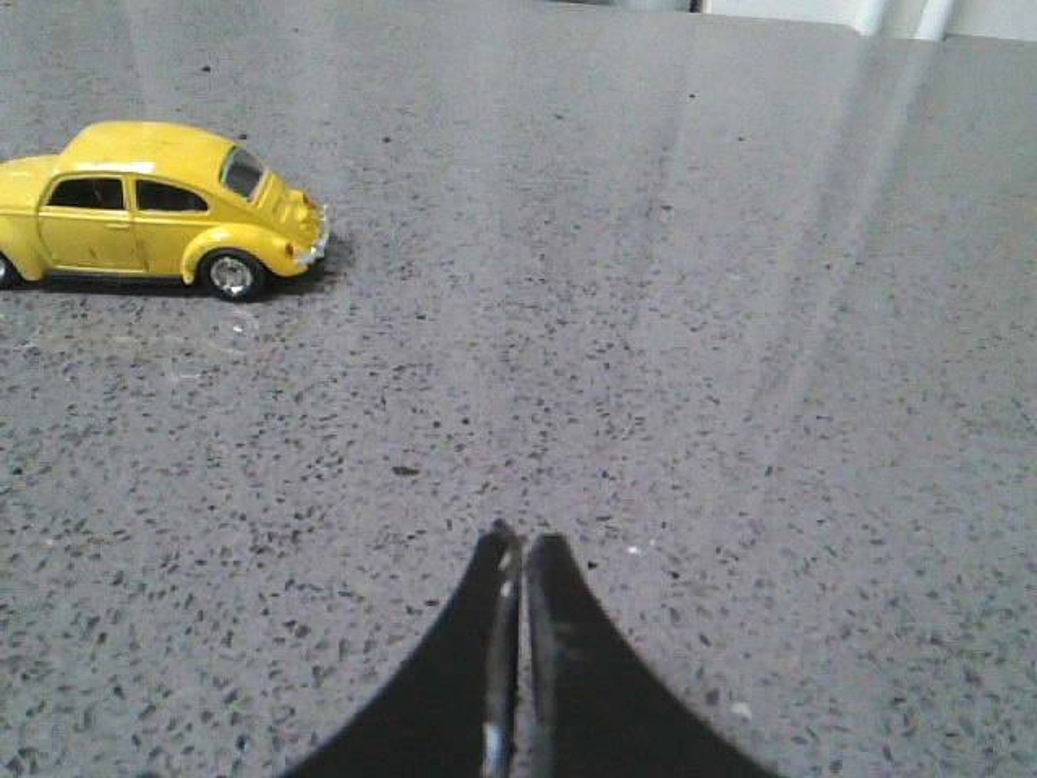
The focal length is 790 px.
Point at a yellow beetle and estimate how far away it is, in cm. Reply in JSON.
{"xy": [141, 198], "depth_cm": 22.3}
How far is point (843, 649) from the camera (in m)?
0.158
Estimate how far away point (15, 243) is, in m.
0.225
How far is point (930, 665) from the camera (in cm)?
15.7
